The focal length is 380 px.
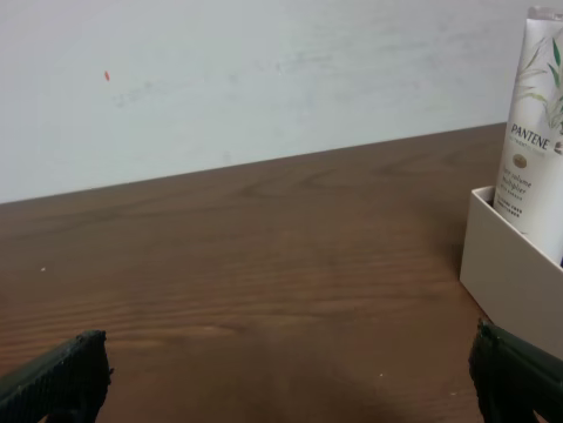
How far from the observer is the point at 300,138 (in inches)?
24.01

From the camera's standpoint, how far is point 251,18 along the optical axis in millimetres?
517

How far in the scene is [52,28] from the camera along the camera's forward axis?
0.509m

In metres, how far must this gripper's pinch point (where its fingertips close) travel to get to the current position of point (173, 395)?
0.225

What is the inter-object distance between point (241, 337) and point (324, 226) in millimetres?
173

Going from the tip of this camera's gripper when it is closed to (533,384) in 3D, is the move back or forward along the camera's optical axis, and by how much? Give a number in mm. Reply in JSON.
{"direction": "back", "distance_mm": 23}

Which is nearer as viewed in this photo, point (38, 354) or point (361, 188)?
point (38, 354)

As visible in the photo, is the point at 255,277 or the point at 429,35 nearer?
the point at 255,277

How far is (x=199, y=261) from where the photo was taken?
416mm

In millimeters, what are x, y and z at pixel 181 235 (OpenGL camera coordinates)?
(-123, -30, -467)

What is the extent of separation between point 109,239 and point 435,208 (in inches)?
15.79

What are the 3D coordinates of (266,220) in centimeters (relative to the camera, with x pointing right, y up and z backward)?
(-1.8, -1.1, -46.8)

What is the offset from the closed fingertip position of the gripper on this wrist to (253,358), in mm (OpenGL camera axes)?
(-21, -81, -201)

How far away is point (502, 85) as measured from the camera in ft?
1.919

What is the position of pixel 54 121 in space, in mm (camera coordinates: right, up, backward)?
(-343, 135, -572)

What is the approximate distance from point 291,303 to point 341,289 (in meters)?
0.048

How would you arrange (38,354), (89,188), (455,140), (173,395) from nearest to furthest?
(173,395) < (38,354) < (455,140) < (89,188)

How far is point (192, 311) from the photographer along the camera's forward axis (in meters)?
0.351

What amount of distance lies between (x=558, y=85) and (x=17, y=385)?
0.269 meters

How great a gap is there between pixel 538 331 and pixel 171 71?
52.3 centimetres

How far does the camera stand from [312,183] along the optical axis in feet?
1.749

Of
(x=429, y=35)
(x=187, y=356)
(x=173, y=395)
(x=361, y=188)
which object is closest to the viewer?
(x=173, y=395)

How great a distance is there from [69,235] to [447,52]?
59.2 cm

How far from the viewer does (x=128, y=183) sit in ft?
2.052

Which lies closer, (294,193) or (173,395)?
(173,395)

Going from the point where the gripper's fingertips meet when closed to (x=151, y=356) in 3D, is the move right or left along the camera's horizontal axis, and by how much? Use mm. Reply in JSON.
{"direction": "left", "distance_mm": 106}

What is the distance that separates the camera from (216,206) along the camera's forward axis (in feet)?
1.693
